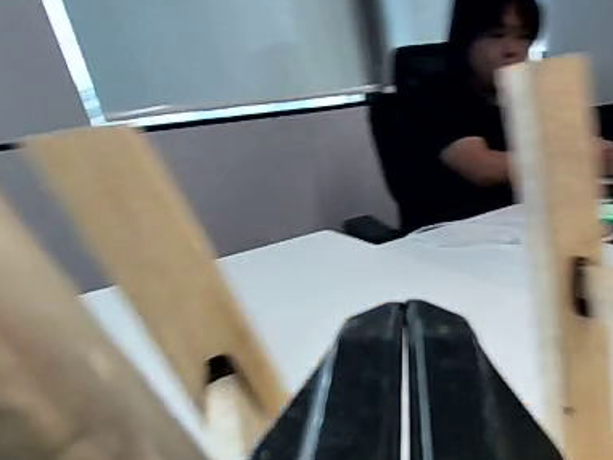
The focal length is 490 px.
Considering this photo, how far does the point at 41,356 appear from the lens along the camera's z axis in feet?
0.21

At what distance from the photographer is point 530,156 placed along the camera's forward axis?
0.21 meters

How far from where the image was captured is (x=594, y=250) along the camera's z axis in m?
0.21

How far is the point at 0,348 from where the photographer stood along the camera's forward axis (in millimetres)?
62

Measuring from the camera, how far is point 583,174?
0.21m

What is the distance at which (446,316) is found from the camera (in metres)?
0.08

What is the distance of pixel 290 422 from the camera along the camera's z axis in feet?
0.22

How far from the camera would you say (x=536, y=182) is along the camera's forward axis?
211 mm

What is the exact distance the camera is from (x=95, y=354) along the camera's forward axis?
73mm
